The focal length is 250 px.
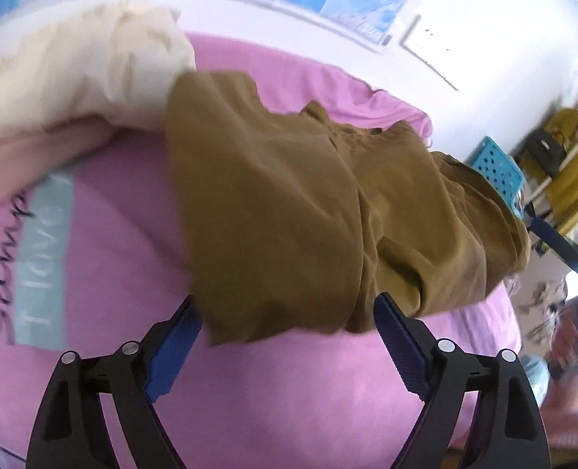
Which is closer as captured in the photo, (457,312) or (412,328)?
(412,328)

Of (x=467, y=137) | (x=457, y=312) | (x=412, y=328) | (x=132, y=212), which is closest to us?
(x=412, y=328)

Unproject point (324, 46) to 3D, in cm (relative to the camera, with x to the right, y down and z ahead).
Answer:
(6.0, -31.8, 32.5)

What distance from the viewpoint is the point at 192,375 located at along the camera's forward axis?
0.140 m

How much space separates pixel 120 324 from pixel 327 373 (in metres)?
0.158

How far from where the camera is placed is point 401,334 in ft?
0.261

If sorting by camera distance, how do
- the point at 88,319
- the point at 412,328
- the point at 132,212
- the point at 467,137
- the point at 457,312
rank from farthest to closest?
the point at 467,137
the point at 457,312
the point at 132,212
the point at 88,319
the point at 412,328

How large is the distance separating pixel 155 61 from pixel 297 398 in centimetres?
29.4

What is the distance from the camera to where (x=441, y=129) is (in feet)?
1.785

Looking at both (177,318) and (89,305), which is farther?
(89,305)

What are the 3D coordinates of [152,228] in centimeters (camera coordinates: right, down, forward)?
(-11.2, -0.5, 18.1)

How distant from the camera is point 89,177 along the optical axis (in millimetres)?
171

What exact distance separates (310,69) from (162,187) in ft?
1.044

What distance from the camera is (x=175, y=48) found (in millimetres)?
159

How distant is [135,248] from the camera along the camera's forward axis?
167 millimetres

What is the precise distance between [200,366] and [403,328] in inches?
5.30

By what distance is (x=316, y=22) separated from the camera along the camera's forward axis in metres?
0.281

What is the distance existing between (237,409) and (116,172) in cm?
22.6

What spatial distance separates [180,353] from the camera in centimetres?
8.4

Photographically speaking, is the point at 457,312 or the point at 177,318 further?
the point at 457,312

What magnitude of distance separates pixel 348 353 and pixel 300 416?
6.4 cm

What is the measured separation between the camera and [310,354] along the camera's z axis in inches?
6.71

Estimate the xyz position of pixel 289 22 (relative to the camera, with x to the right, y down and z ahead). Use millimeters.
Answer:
(1, -329, 275)
